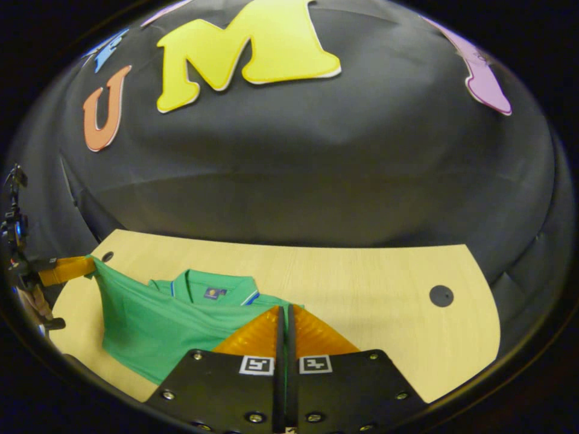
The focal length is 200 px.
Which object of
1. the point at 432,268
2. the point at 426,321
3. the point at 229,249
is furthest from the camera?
the point at 229,249

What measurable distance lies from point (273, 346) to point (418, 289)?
31.2 cm

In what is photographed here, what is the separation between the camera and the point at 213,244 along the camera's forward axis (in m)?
0.441

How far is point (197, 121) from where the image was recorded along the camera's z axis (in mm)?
284

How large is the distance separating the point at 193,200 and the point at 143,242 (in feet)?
0.915

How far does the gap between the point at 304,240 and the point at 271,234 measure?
0.073 m

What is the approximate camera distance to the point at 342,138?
260 mm

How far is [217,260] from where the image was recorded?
392 mm

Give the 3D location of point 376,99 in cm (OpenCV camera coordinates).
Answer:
(12.6, -19.2, 20.9)

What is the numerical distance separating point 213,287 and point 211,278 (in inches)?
0.87

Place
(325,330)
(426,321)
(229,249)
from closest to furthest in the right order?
(325,330) < (426,321) < (229,249)

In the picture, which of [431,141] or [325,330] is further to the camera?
[431,141]

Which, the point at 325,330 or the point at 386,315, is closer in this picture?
the point at 325,330

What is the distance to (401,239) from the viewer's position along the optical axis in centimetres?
36.2

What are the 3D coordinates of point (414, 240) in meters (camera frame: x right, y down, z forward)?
(0.272, 0.055, 0.355)

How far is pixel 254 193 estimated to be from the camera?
356mm

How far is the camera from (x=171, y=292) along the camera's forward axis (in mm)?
301

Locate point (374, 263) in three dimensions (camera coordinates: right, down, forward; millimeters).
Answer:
(167, 102, 342)

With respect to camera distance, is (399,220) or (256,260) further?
(256,260)

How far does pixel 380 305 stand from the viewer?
0.842ft

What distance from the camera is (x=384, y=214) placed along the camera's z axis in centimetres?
33.1

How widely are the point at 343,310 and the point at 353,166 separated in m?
0.257

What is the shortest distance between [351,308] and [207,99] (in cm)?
46.8
